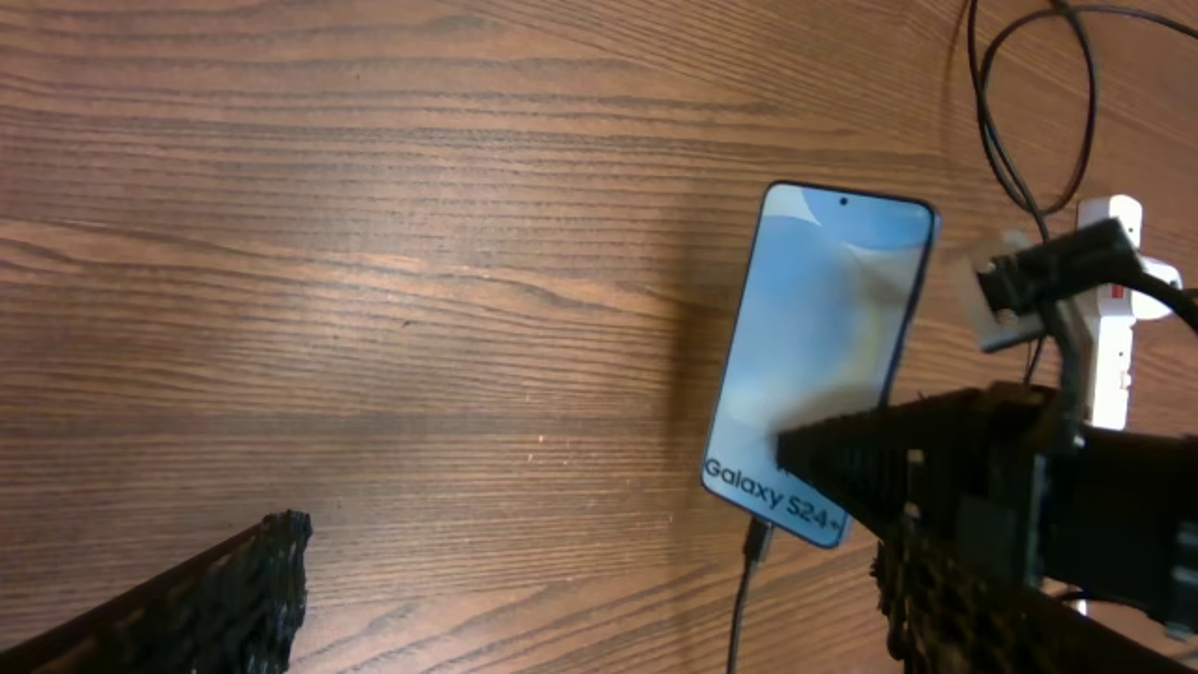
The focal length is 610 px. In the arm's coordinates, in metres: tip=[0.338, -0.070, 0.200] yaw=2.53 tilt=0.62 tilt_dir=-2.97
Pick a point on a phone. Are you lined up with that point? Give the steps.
Phone: pixel (843, 242)
Where the gripper would land if lowered straight down: (392, 393)
Offset right in the image ≈ 0.175 m
Offset up in the image ≈ 0.071 m
Image right, in the arm's axes = (cos(yaw), sin(yaw)) = (cos(2.53), sin(2.53)) = (-0.819, 0.574)
Image up, in the arm's axes = (-sin(yaw), cos(yaw)) = (-0.574, -0.819)
Move = offset right × image right + offset up × image up = 0.175 × (-0.819, 0.574) + 0.071 × (-0.574, -0.819) = (-0.184, 0.042) m
Goal = tip + move = (0.338, -0.070) + (-0.184, 0.042) = (0.154, -0.028) m
Length of the move = √((-0.184)² + 0.042²) = 0.189 m
Lined up (within 0.02 m)? 0.189 ≥ 0.02, so no
